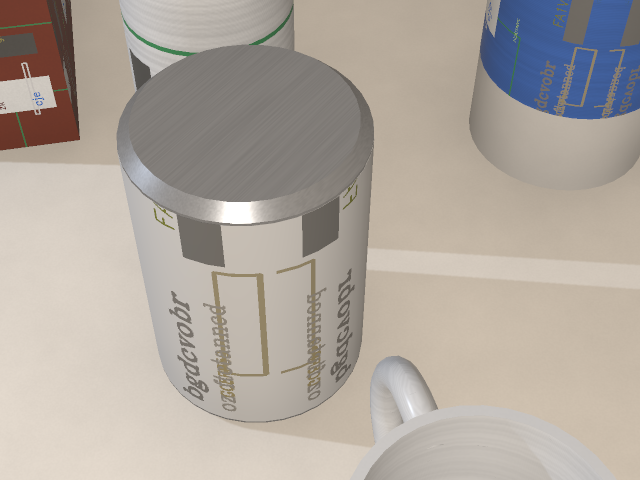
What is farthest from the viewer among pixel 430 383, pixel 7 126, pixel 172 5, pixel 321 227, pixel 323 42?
pixel 323 42

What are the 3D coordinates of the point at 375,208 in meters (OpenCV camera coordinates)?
(0.023, -0.013, 0.414)

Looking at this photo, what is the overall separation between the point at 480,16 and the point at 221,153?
10.23 inches

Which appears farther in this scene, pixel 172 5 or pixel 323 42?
pixel 323 42

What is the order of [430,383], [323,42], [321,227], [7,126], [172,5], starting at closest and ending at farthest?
[321,227] < [172,5] < [430,383] < [7,126] < [323,42]

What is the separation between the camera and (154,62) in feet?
1.122

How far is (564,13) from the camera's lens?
0.359 m

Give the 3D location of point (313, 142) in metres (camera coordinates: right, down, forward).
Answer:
(-0.002, -0.027, 0.281)

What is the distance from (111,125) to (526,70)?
182 millimetres

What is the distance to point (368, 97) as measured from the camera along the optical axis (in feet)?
1.506

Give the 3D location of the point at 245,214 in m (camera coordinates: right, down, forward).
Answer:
(-0.020, -0.007, 0.267)

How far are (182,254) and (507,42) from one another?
6.72 inches

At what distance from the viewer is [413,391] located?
0.268 meters

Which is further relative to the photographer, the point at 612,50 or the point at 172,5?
the point at 612,50

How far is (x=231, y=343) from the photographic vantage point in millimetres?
309

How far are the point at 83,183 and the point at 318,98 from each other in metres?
0.164

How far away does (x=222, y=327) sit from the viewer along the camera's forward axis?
303mm

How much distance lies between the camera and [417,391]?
0.880 ft

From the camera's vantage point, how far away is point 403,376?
0.895ft

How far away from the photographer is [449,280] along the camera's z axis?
0.390 m

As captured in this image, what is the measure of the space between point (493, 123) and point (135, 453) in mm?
196

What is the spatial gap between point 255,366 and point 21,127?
176 millimetres
